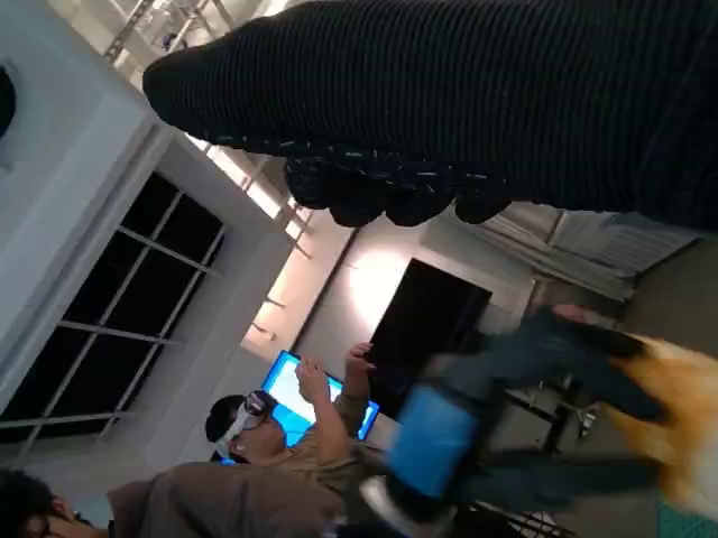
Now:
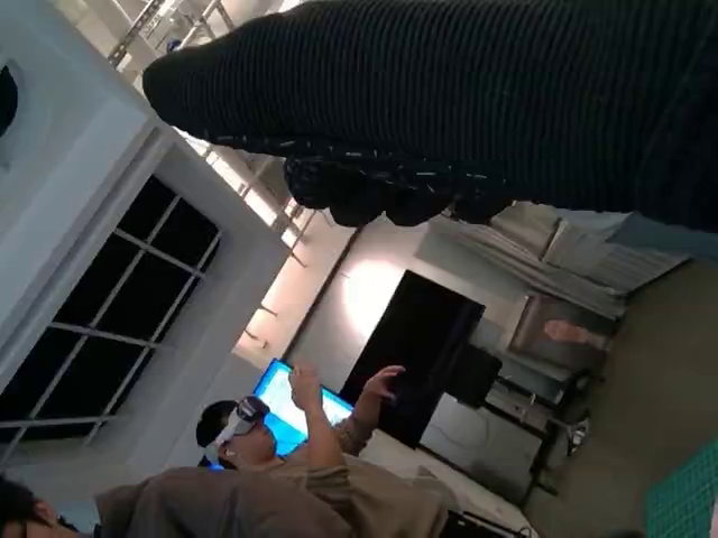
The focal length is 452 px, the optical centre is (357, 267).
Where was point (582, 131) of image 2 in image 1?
on the gripper
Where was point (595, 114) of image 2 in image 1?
on the gripper
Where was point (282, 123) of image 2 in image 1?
on the gripper
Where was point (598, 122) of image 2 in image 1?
on the gripper
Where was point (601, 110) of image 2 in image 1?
on the gripper
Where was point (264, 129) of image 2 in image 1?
on the gripper
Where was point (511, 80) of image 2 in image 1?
on the gripper
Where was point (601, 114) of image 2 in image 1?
on the gripper
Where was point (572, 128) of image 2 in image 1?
on the gripper
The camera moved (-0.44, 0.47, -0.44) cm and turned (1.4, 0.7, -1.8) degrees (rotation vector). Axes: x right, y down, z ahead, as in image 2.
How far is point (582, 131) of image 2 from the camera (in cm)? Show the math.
In image 1: it moves with the camera, so can't triangulate
Depth ≈ 5.8 cm
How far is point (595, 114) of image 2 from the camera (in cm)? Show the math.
In image 1: it moves with the camera, so can't triangulate
Depth ≈ 5.7 cm
